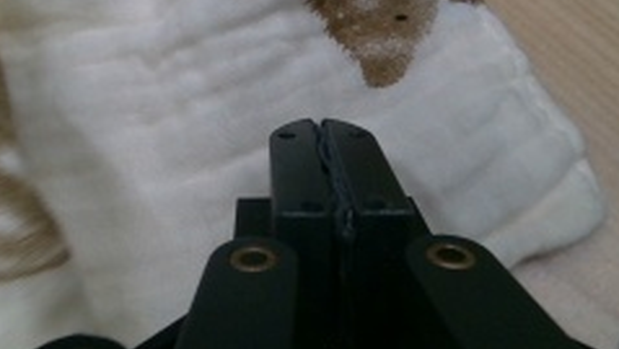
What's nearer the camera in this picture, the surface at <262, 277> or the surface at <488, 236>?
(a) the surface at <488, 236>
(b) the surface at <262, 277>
(b)
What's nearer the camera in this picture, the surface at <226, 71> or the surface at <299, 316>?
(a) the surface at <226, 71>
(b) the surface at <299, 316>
(b)
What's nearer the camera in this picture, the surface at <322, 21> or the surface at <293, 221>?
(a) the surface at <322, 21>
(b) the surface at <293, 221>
(b)
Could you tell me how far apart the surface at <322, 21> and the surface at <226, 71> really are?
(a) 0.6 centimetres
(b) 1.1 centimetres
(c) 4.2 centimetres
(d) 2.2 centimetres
(d)
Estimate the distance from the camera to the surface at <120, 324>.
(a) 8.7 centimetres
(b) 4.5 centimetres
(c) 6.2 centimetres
(a)
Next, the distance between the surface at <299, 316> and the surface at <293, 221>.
1.2 centimetres
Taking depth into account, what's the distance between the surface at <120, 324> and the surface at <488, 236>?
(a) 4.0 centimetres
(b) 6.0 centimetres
(b)
